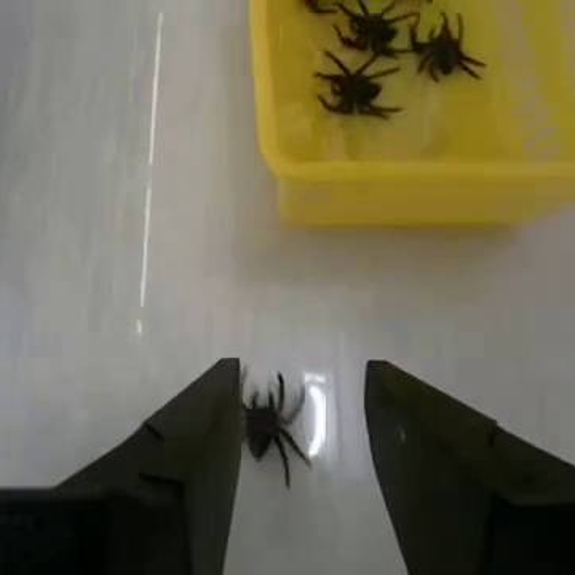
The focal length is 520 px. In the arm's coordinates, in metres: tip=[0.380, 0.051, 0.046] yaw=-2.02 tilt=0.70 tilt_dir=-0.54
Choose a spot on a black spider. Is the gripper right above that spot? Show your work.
Black spider: pixel (265, 420)
Spot straight below the gripper: (280, 414)
Offset right in the image ~ -0.005 m
Offset up in the image ~ -0.002 m
Image right, in the arm's axes = (cos(yaw), sin(yaw)) = (cos(-2.02), sin(-2.02)) = (-0.434, -0.901)
Image up, in the arm's axes = (-sin(yaw), cos(yaw)) = (0.901, -0.434)
Move = offset right * image right + offset up * image up = -0.005 * (-0.434, -0.901) + (-0.002) * (0.901, -0.434) = (0.000, 0.005) m
New position = tip + move = (0.380, 0.051) + (0.000, 0.005) = (0.380, 0.056) m
Length of the move = sqrt(0.000**2 + 0.005**2) = 0.005 m
Lined up (within 0.02 m)? 0.005 < 0.02, so yes
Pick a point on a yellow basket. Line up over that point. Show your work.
Yellow basket: pixel (500, 146)
Spot straight below the gripper: (280, 414)
Offset right in the image ~ 0.083 m
Offset up in the image ~ 0.095 m
Image right, in the arm's axes = (cos(yaw), sin(yaw)) = (cos(-2.02), sin(-2.02)) = (-0.434, -0.901)
Image up, in the arm's axes = (-sin(yaw), cos(yaw)) = (0.901, -0.434)
Move = offset right * image right + offset up * image up = 0.083 * (-0.434, -0.901) + 0.095 * (0.901, -0.434) = (0.050, -0.116) m
New position = tip + move = (0.380, 0.051) + (0.050, -0.116) = (0.430, -0.065) m
Length of the move = sqrt(0.050**2 + (-0.116)**2) = 0.126 m
Lined up before the move (within 0.02 m)? 0.126 >= 0.02, so no
